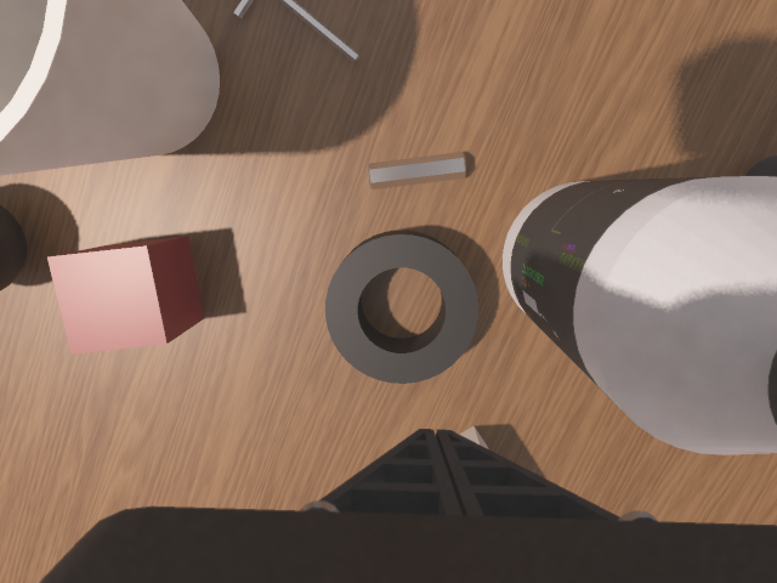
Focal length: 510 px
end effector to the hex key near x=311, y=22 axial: 9.2 cm
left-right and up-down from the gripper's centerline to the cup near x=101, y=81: 6.9 cm left / 7.3 cm up
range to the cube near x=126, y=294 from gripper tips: 11.9 cm
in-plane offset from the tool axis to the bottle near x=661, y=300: 4.0 cm right / 3.1 cm up
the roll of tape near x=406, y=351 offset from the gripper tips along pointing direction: 8.2 cm
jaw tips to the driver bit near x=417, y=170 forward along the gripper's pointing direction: 8.8 cm
